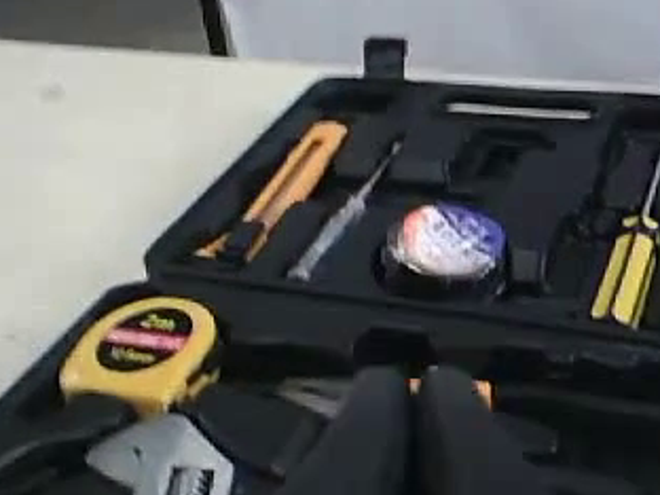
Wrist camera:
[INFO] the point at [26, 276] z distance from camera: 21.6 inches
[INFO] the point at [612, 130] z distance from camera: 21.8 inches
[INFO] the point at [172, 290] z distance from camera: 18.9 inches
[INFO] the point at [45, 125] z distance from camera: 28.1 inches
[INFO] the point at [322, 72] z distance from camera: 28.7 inches
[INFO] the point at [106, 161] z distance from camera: 25.8 inches
